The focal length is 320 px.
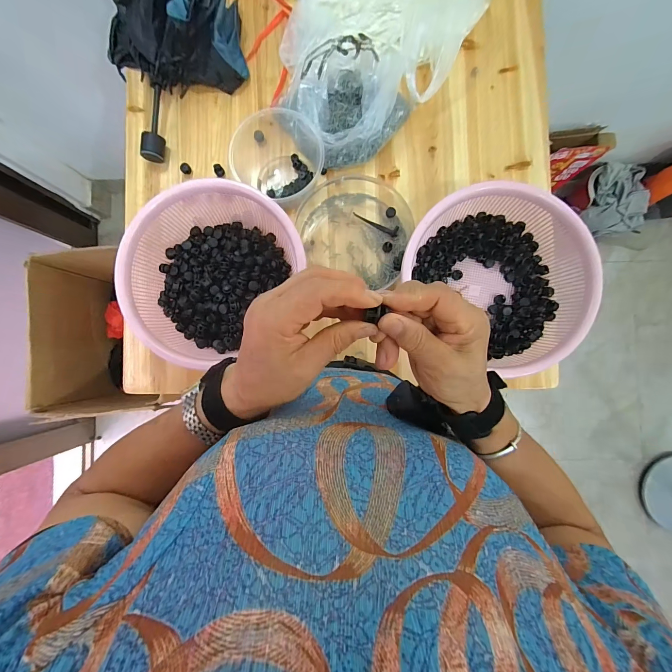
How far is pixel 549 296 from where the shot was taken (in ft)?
1.75

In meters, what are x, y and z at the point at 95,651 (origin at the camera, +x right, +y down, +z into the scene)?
(-0.099, 0.130, 0.132)

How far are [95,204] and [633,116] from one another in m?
2.40

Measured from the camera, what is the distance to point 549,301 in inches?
20.74

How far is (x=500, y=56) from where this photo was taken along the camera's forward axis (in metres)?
0.59

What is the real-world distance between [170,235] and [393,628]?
24.19 inches

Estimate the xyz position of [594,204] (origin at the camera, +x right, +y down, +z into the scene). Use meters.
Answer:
(0.974, -0.497, 1.210)

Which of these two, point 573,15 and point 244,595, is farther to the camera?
point 573,15

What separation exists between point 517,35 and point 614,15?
1474mm

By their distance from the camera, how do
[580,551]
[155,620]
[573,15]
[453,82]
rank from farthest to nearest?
1. [573,15]
2. [453,82]
3. [580,551]
4. [155,620]

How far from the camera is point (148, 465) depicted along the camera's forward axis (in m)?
0.28

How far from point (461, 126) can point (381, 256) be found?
283mm

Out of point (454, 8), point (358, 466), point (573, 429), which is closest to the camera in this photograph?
point (358, 466)

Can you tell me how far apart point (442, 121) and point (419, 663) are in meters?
0.72

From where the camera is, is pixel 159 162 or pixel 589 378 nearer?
pixel 159 162

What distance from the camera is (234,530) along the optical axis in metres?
0.17

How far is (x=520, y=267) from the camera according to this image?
0.55 metres

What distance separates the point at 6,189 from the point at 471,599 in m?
1.80

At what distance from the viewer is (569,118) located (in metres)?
1.72

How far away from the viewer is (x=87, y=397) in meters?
1.16

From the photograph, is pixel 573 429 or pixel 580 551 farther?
pixel 573 429

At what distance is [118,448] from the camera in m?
0.29

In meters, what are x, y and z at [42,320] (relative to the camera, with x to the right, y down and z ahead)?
(-0.930, -0.050, 1.018)
